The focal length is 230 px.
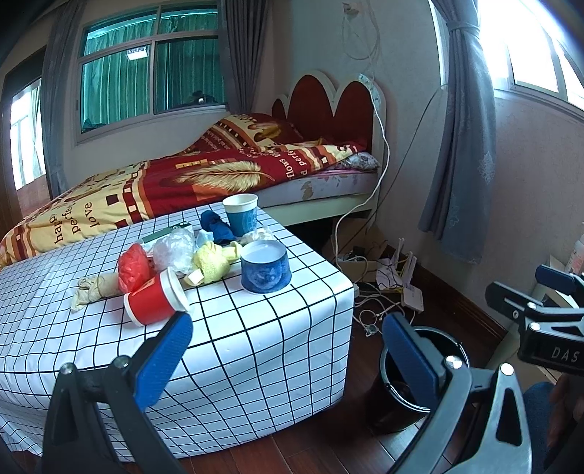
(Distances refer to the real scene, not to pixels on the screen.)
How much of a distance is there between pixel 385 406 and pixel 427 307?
0.620 m

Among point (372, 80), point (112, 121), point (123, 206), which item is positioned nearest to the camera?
point (123, 206)

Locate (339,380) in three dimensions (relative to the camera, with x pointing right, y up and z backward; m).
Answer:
(0.102, -0.296, -0.394)

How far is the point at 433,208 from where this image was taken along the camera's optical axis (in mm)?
725

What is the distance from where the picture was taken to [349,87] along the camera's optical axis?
1062mm

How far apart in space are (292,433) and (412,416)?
31.7 cm

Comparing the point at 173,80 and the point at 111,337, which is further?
the point at 173,80

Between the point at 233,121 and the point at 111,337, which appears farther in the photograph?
the point at 233,121

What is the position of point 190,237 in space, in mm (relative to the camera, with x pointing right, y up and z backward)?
(-156, 1, -324)

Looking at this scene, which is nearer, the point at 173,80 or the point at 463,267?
the point at 463,267

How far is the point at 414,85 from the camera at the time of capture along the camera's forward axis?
2.483 feet

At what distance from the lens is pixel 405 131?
2.962ft

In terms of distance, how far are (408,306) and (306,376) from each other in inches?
25.52

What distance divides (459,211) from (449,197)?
0.241 feet

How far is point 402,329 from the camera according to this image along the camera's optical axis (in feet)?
0.296

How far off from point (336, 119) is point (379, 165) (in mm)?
442

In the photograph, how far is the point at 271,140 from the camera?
1459 millimetres

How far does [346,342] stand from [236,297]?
0.213m

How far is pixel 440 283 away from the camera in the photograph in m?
0.884

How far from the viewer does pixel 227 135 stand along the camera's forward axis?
152.8 cm

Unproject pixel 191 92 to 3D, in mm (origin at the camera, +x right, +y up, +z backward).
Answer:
(-989, 1476, -1781)

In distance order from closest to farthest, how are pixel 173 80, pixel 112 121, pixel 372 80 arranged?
1. pixel 372 80
2. pixel 112 121
3. pixel 173 80

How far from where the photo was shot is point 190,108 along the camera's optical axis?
5.721ft
